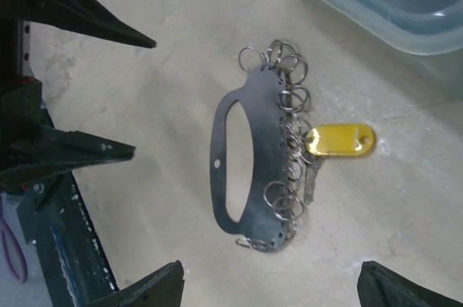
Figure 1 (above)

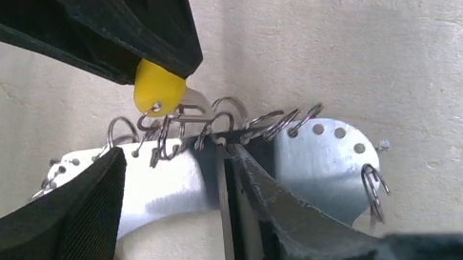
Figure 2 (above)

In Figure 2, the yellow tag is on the left.
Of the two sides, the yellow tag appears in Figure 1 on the right.
